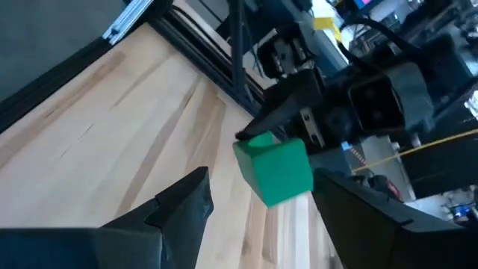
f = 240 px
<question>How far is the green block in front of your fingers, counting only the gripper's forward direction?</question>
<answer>3.0 cm</answer>
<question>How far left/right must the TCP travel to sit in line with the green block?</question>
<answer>0.9 cm to the right</answer>
